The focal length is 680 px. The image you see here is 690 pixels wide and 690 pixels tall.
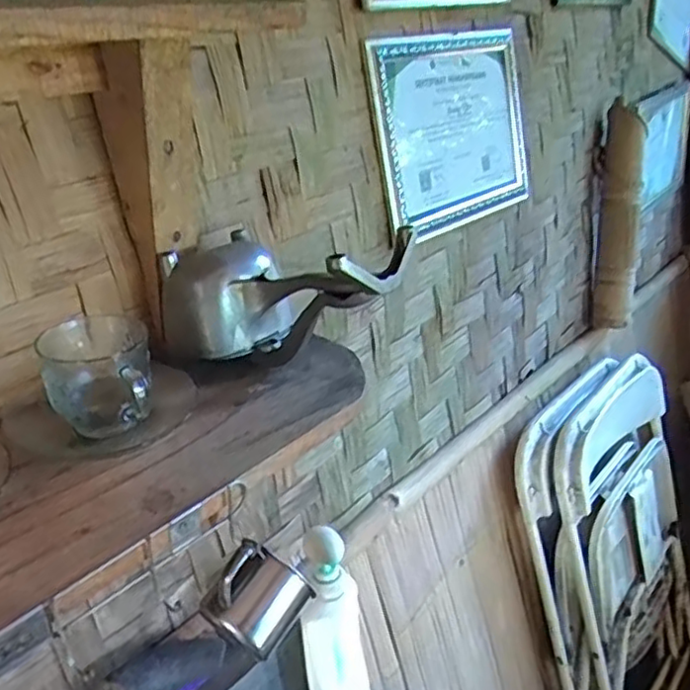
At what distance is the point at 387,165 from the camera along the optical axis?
0.872m

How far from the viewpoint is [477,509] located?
110.3 cm

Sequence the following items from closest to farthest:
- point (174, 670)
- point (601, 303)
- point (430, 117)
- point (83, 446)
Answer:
point (83, 446) → point (174, 670) → point (430, 117) → point (601, 303)

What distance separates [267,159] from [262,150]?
0.036ft

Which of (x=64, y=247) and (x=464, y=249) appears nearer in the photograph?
(x=64, y=247)

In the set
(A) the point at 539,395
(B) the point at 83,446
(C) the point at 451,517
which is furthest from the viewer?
(A) the point at 539,395

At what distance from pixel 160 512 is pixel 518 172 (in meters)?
0.887

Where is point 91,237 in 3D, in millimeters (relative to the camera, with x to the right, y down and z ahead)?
(-220, -93, 591)

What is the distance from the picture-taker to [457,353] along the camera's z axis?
41.86 inches

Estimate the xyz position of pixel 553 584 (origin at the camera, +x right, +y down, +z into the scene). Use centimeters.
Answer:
(36.4, 42.0, 119.3)

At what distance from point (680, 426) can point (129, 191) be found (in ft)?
5.069

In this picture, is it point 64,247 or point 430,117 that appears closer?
point 64,247

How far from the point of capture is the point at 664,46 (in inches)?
64.77

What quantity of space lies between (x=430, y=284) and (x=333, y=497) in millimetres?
328

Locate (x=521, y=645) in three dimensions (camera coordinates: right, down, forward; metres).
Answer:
(0.313, 0.531, 1.207)

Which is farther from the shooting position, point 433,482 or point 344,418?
point 433,482

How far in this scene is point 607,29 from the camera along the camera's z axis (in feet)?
4.571

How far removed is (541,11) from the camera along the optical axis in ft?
3.825

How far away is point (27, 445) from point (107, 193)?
0.230 metres

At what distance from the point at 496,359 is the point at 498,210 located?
0.823 feet

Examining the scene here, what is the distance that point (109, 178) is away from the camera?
0.597 metres

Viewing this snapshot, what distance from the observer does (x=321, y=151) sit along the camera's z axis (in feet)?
2.582

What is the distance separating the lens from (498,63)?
1.041 metres
